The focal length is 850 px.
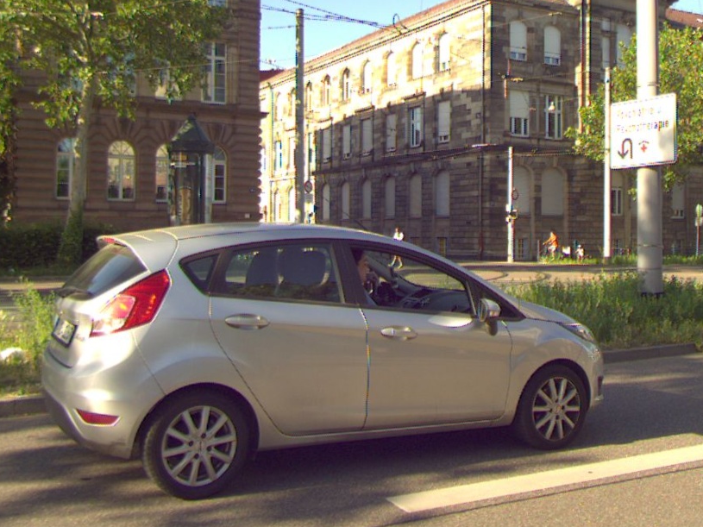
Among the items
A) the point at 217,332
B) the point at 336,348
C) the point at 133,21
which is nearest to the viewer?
the point at 217,332

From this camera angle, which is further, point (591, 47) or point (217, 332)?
point (591, 47)

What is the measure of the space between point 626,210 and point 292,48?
28.6 metres

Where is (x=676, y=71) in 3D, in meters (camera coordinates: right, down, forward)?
(18.14, -10.30, 46.21)

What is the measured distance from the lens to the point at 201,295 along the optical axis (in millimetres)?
4691

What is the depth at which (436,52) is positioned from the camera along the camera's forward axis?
5508 centimetres

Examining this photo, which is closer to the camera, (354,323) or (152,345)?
(152,345)

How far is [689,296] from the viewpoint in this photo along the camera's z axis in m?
11.8

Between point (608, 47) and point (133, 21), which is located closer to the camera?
point (133, 21)

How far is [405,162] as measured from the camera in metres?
58.0

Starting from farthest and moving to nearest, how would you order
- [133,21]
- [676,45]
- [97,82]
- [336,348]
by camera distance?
[676,45], [97,82], [133,21], [336,348]

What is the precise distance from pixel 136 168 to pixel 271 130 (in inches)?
1610

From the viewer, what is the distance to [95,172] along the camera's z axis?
38.6 meters

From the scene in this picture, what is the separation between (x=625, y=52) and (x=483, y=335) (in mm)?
44510

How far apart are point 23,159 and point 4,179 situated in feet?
3.89

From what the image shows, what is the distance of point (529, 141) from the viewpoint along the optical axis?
51.2 metres

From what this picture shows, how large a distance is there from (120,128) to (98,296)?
3618cm

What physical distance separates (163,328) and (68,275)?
55cm

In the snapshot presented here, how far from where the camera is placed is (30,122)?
122 feet

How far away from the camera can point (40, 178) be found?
37.6 metres

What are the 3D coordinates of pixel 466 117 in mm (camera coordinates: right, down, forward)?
(7114, -8680, 51912)

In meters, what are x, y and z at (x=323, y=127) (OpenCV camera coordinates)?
(-2.31, -10.84, 70.03)

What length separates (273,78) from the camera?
78.8 m
